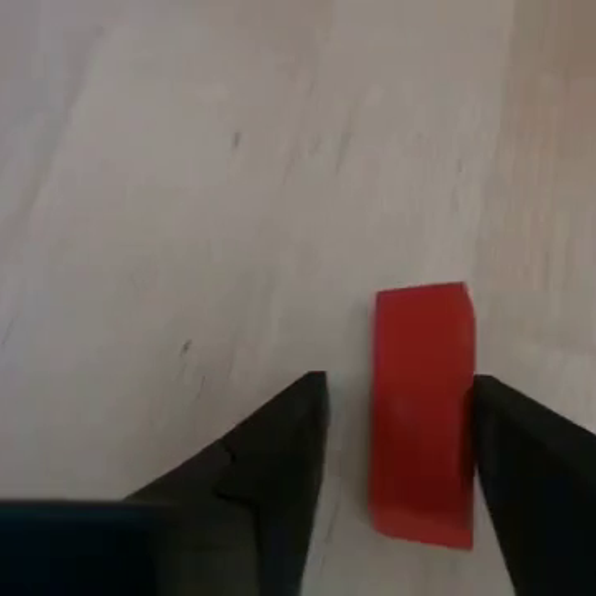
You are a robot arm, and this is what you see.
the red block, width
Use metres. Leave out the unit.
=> 0.019
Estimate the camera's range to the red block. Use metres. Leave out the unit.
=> 0.102
